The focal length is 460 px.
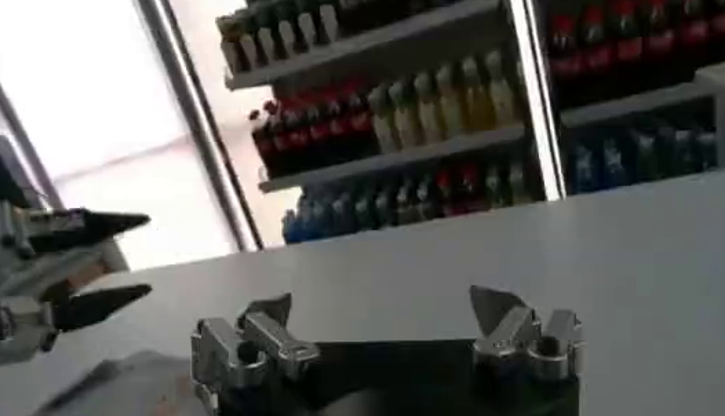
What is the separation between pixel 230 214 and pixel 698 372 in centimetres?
236.4

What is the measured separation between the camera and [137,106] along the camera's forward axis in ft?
8.057

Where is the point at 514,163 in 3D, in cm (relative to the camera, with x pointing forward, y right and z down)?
(142.1, 47.8, -14.1)

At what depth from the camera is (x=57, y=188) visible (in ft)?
9.438

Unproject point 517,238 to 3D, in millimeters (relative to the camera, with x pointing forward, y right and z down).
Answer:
(524, 180, 36)

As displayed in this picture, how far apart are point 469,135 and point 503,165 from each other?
200 mm

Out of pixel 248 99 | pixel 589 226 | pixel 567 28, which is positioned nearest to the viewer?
pixel 589 226

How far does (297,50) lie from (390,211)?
593mm

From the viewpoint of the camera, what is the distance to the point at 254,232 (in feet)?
5.185

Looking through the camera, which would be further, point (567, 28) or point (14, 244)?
point (567, 28)

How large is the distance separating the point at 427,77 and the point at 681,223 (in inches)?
39.25

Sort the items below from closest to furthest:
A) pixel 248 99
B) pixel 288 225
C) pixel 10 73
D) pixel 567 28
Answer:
pixel 567 28 → pixel 288 225 → pixel 248 99 → pixel 10 73

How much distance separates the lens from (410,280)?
0.516m

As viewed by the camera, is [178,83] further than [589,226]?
Yes

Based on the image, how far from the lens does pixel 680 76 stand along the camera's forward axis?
44.30 inches

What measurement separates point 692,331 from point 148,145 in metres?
2.668

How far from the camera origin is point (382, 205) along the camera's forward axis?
149.6 cm

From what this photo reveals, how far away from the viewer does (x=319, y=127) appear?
4.840ft

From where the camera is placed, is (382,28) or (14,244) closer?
(14,244)

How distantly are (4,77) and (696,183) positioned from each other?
10.959ft

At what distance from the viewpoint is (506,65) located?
1.252 metres

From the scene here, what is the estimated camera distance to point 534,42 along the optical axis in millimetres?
1086

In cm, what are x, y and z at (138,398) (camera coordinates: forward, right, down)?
(46.2, -22.6, 19.2)
